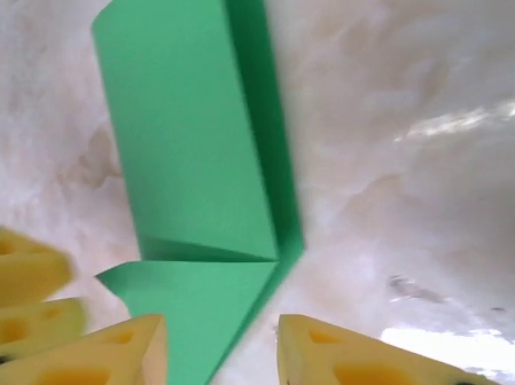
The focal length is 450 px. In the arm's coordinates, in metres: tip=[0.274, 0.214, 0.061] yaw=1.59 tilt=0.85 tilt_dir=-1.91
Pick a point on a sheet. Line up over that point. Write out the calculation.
Sheet: at (192, 138)
Going straight down, the gripper lands at: (356, 264)
Gap right in the picture ≈ -0.064 m
Gap up in the picture ≈ 0.031 m
Picture right, in the arm's axes = (cos(yaw), sin(yaw)) = (cos(1.59), sin(1.59)) = (-0.019, 1.000)
Picture up, in the arm's axes = (-sin(yaw), cos(yaw)) = (-1.000, -0.019)
Move = gap right * picture right + gap up * picture up = -0.064 * (-0.019, 1.000) + 0.031 * (-1.000, -0.019) = (-0.030, -0.065) m
Target = tip + move = (0.274, 0.214) + (-0.030, -0.065) = (0.244, 0.149) m
Distance to move = sqrt((-0.030)^2 + (-0.065)^2) = 0.072 m
Lined up before moving (within 0.02 m)? 0.072 >= 0.02, so no
